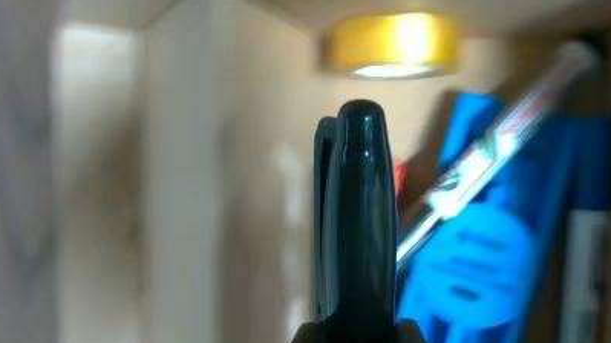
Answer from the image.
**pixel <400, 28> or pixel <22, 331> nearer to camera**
pixel <400, 28>

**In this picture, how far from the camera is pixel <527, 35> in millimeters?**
212

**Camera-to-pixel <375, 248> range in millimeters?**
85

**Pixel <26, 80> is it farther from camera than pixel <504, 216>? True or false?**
true

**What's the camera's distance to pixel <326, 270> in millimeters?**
89

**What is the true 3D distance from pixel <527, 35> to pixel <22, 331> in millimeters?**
359

